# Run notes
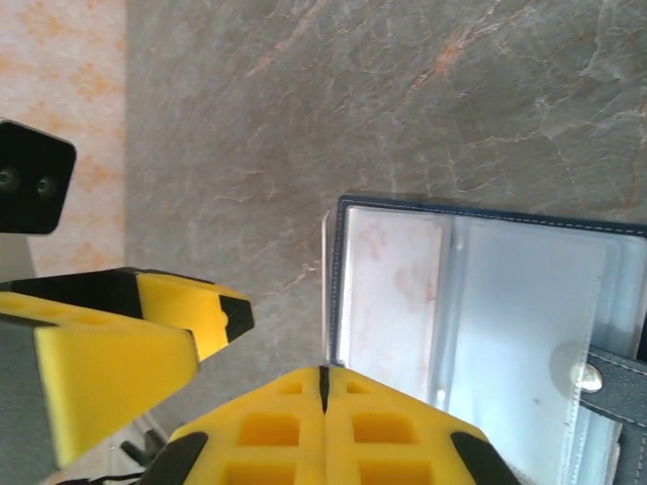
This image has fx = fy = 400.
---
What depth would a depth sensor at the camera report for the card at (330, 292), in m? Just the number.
0.250
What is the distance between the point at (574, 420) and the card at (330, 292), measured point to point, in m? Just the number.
0.144
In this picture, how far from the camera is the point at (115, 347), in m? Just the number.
0.105
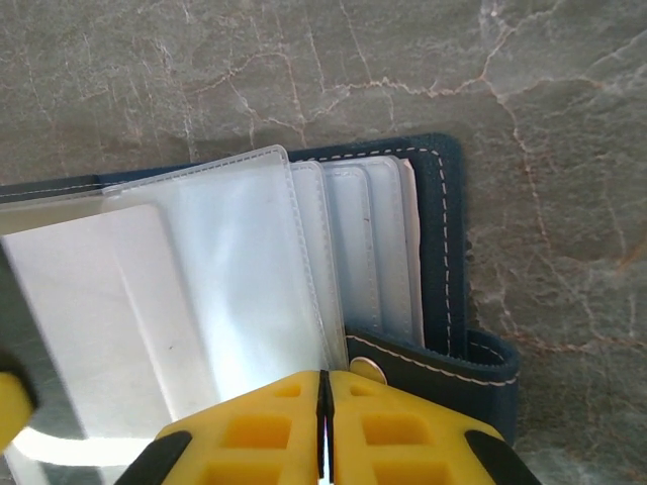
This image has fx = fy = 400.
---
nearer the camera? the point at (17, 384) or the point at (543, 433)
point at (543, 433)
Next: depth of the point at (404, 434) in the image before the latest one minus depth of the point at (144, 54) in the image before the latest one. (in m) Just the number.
-0.442
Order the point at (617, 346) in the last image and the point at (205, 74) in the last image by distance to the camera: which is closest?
point at (617, 346) in the last image
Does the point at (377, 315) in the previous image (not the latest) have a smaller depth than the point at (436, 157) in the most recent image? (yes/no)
No
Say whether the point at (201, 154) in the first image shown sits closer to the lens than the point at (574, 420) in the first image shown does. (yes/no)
No
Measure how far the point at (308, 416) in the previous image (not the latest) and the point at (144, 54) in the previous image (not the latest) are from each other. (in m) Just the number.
0.572
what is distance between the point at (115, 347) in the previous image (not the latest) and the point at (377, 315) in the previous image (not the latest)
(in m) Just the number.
0.132
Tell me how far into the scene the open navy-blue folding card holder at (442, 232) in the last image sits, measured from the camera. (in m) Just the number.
0.080
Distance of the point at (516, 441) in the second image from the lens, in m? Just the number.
0.085
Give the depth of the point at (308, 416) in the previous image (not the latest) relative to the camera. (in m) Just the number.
0.068
